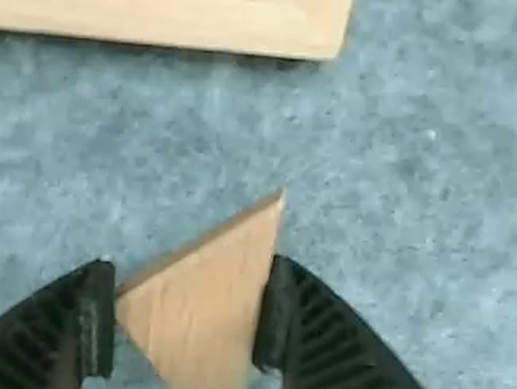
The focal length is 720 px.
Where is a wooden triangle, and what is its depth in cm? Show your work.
Position in the image: (190, 310)
Opposite edges: (119, 295), (254, 323)
Size in the image = √((254 - 119)² + (323 - 295)²) = 138 px
True size ≈ 2.4 cm
Depth = focal length × true size / size in the image = 720 × 2.4 / 138 = 12.5 cm
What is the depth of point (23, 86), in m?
0.120
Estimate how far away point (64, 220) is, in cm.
13.2
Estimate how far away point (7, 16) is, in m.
0.107
